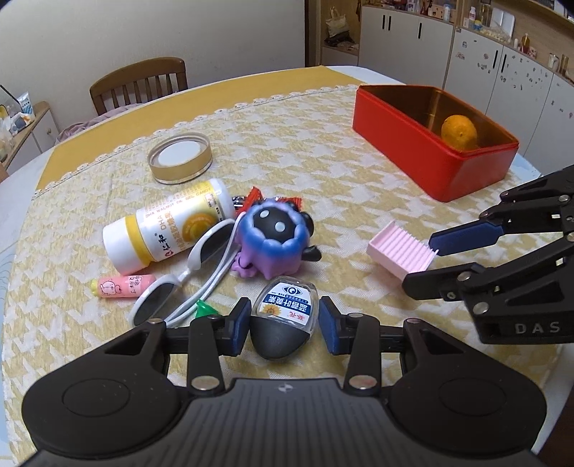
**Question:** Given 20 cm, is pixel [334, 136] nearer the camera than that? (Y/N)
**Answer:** N

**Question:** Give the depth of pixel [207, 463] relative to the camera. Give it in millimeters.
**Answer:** About 35 mm.

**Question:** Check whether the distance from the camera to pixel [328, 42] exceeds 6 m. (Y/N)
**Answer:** N

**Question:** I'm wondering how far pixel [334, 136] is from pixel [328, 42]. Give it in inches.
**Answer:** About 119.1 in.

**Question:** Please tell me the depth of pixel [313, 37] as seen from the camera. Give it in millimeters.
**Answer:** I'd estimate 2485 mm.

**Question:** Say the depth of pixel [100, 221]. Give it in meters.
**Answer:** The depth is 0.245 m.

